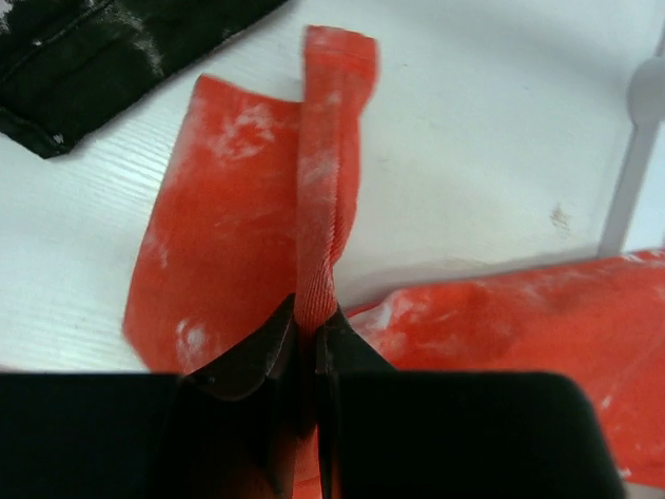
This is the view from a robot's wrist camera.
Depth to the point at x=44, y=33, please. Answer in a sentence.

The estimated depth of the point at x=44, y=33 from the camera is 17.4 centimeters.

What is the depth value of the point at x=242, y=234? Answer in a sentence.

The point at x=242, y=234 lies at roughly 21.2 centimeters from the camera.

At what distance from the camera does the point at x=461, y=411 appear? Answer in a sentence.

Looking through the camera, the point at x=461, y=411 is about 3.2 centimeters away.

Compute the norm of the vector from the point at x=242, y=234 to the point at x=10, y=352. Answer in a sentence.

In the real scene, the point at x=242, y=234 and the point at x=10, y=352 are separated by 13.2 centimeters, point to point.

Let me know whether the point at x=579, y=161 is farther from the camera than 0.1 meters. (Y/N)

Y.

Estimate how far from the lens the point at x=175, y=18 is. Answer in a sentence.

In this image, the depth of the point at x=175, y=18 is roughly 20.0 centimeters.

